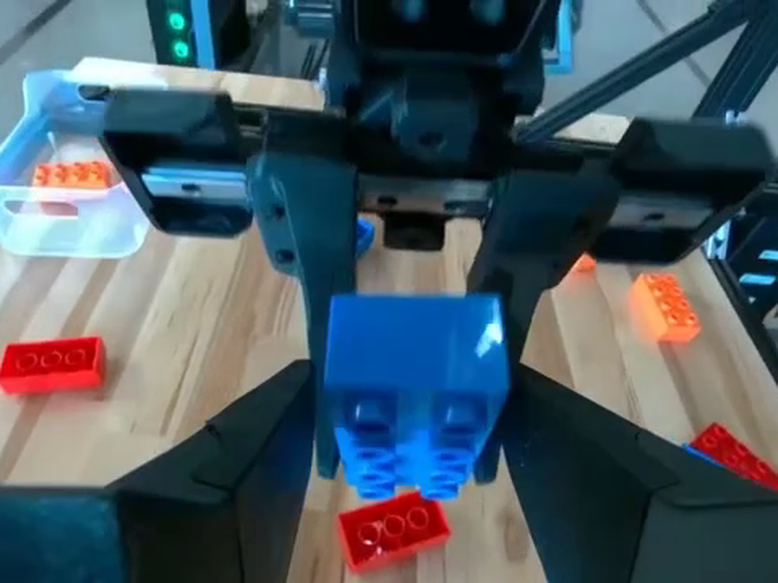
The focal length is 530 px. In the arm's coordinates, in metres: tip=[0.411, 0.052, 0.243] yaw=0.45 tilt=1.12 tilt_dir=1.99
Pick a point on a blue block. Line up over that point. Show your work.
Blue block: at (410, 381)
Spot straight below the gripper: (415, 387)
Error right in the picture ≈ -0.005 m
Error up in the picture ≈ -0.012 m
Picture right, in the arm's axes = (cos(yaw), sin(yaw)) = (cos(0.45), sin(0.45)) = (0.900, 0.435)
Picture up, in the arm's axes = (-sin(yaw), cos(yaw)) = (-0.435, 0.900)
Move = error right × picture right + error up × picture up = -0.005 × (0.900, 0.435) + (-0.012) × (-0.435, 0.900) = (0.001, -0.013) m
Goal = tip + move = (0.411, 0.052) + (0.001, -0.013) = (0.412, 0.039) m
Distance to move = √(0.001² + (-0.013)²) = 0.013 m
Lined up before moving (within 0.02 m)? 0.013 < 0.02, so yes
